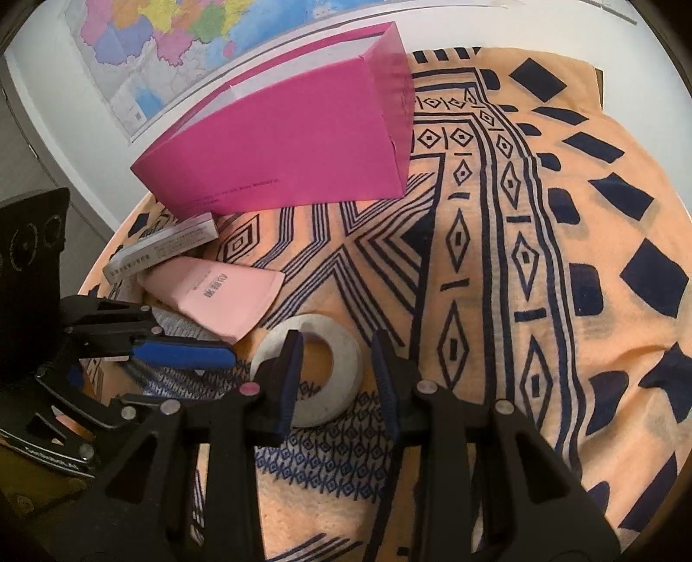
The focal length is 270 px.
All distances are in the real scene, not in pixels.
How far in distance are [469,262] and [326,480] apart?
13.1 centimetres

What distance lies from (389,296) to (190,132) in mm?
193

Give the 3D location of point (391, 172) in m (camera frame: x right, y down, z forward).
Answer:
(0.037, -0.067, 0.168)

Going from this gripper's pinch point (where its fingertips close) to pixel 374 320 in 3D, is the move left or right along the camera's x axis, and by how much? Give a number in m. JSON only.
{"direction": "right", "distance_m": 0.019}

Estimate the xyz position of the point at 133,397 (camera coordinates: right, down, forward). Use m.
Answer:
(-0.085, 0.053, 0.078)

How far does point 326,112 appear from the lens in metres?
0.140

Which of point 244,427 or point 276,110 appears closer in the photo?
point 244,427

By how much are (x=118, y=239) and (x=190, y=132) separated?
39.6cm

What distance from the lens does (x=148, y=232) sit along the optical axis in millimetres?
329

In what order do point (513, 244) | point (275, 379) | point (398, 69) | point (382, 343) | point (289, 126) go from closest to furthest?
point (275, 379), point (382, 343), point (513, 244), point (289, 126), point (398, 69)

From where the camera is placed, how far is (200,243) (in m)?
0.210

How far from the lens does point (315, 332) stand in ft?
0.431

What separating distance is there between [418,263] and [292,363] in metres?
0.089

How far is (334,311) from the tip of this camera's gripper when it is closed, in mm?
23

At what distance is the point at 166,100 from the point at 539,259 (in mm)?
714

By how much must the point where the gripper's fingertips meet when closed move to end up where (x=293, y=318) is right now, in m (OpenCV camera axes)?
(-0.024, -0.011, 0.012)

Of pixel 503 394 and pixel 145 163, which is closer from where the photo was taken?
pixel 503 394

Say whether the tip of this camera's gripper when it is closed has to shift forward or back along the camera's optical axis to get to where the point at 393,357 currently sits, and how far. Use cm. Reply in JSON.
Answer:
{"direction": "back", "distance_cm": 3.3}

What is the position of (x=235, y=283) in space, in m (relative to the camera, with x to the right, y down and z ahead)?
(-0.066, 0.008, 0.168)

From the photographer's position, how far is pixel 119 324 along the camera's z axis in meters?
0.116

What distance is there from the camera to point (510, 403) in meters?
0.064

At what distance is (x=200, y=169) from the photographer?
208 mm

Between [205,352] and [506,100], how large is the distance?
0.406 m

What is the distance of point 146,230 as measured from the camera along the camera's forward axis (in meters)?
0.343

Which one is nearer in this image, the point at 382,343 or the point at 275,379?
the point at 275,379

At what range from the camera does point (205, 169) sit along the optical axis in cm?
20.7

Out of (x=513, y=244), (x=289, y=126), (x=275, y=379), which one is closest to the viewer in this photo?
(x=275, y=379)
